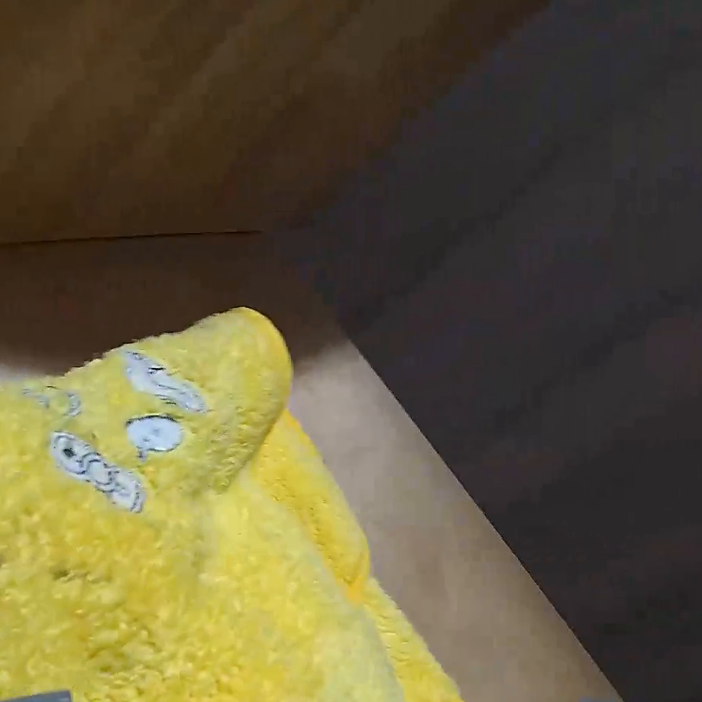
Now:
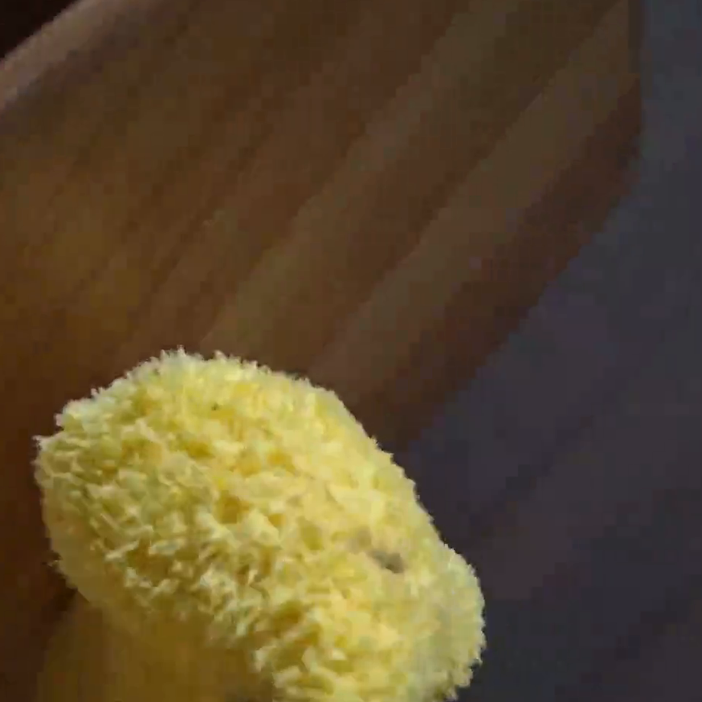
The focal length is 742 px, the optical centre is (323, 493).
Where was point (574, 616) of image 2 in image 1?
[591, 277]
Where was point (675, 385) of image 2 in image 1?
out of view
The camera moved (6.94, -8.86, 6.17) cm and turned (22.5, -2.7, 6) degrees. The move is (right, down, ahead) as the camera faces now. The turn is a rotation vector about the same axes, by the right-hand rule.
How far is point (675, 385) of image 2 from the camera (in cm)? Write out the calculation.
Same point in image 1: out of view, so can't triangulate
Depth by eye ~ 86.4 cm
